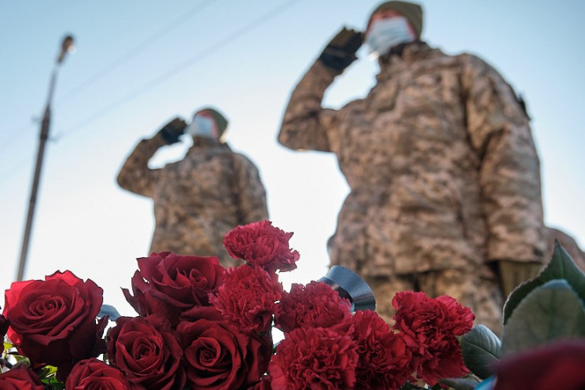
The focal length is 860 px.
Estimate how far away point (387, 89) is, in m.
2.403
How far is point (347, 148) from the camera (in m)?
2.400
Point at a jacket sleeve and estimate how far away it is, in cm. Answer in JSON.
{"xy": [504, 165], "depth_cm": 213.1}
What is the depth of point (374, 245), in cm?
216.4
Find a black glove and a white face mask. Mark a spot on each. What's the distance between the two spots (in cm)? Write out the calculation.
Black glove: at (342, 49), depth ≈ 264.0 cm
White face mask: at (388, 34), depth ≈ 250.2 cm
Difference across the image ≈ 12.8 cm
Depth difference = 264.0 - 250.2 = 13.8 cm
Total distance = √(difference across the image² + depth difference²) = √(12.8² + 13.8²) = 18.8 cm
